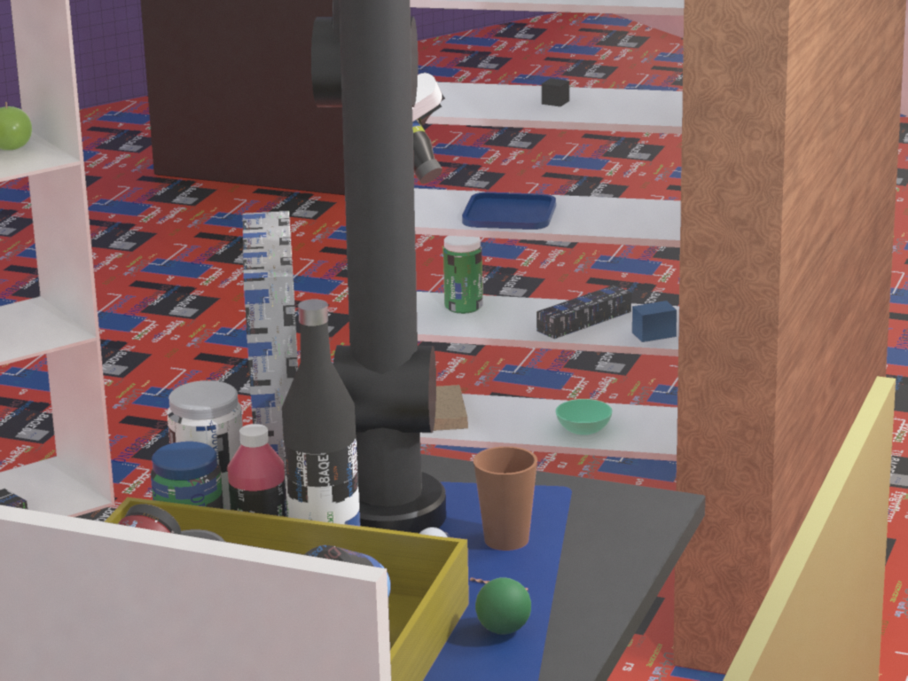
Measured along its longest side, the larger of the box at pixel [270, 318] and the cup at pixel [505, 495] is the box.
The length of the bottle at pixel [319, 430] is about 0.24 metres.
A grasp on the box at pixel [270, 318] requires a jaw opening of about 0.05 metres.
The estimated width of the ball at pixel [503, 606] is 0.06 metres.
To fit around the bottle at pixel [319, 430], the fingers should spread 0.07 metres.
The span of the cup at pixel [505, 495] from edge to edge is 0.06 metres.
